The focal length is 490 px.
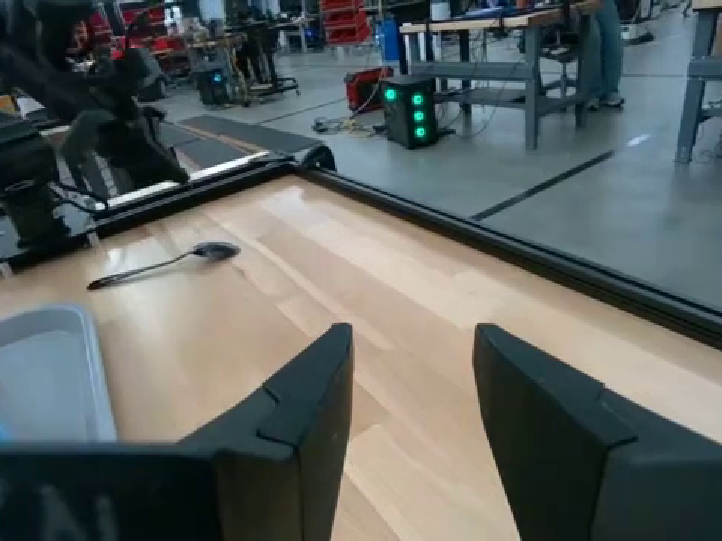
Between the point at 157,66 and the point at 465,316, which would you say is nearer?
the point at 465,316

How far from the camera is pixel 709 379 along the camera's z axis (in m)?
0.302

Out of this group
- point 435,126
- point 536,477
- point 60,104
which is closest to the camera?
point 536,477

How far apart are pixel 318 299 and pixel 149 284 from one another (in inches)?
8.15

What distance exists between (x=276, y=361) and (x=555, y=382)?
322 millimetres

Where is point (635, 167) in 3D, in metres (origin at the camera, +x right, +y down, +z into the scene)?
(1.633, -0.613, 2.818)

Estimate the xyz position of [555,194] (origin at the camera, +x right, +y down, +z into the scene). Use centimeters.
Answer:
(107.8, -42.1, 264.1)

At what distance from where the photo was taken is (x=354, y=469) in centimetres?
28.1

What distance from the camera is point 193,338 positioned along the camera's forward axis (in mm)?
423

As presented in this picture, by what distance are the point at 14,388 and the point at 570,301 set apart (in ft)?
1.528

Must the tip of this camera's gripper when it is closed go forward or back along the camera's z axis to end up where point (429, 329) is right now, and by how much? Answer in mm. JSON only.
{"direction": "forward", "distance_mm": 279}

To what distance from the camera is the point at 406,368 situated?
0.351 m

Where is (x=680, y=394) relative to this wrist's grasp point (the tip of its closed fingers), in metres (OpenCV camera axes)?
(0.188, 0.060, 0.186)

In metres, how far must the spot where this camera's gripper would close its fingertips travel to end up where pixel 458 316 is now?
0.299

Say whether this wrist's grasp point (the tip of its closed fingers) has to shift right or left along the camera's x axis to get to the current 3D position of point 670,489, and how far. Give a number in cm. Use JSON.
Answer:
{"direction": "right", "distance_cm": 1.9}

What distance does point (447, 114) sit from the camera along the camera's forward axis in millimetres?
4352

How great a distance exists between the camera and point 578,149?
323.1cm

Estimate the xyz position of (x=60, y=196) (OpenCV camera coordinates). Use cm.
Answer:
(-42.3, -10.5, 67.6)

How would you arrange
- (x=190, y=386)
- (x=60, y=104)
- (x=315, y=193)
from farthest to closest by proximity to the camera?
(x=315, y=193), (x=60, y=104), (x=190, y=386)

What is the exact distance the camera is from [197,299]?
1.586 ft

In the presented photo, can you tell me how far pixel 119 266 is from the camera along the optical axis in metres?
0.587

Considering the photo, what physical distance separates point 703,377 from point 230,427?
1.124 ft

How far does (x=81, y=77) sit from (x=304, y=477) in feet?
1.814

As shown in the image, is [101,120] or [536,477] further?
[101,120]

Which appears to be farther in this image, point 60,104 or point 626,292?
point 60,104

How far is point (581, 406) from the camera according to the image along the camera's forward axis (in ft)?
0.226

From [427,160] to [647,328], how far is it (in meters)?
3.240
